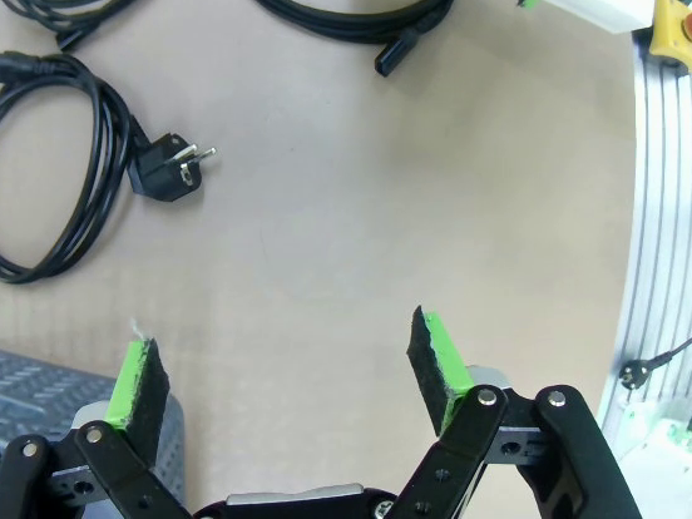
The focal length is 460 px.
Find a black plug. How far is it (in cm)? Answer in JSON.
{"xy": [163, 168], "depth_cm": 25.3}
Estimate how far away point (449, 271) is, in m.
0.277
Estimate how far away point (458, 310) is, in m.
0.277
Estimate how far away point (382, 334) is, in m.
0.279
